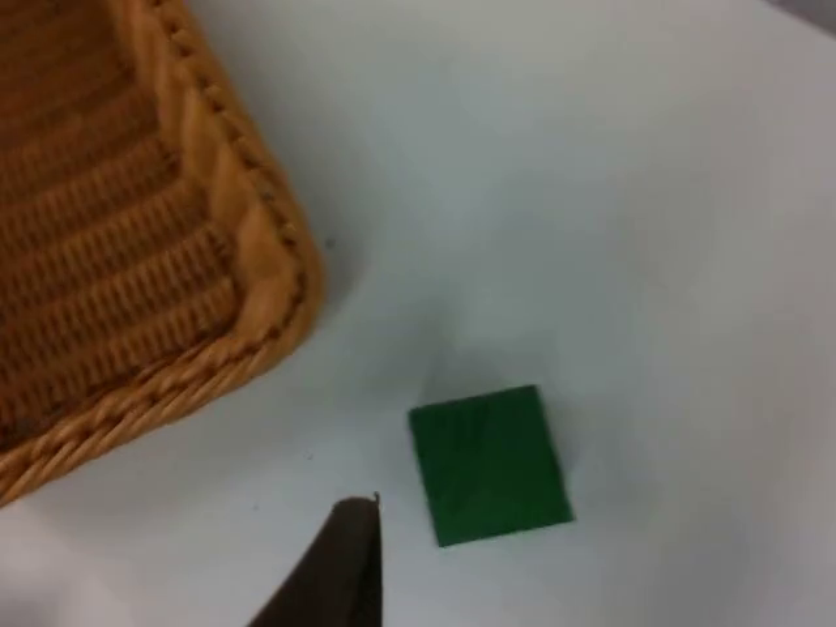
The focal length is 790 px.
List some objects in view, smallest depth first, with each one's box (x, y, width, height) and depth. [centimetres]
1. green square block: [409, 385, 166, 162], 27.6 cm
2. brown wicker basket: [0, 0, 323, 503], 33.5 cm

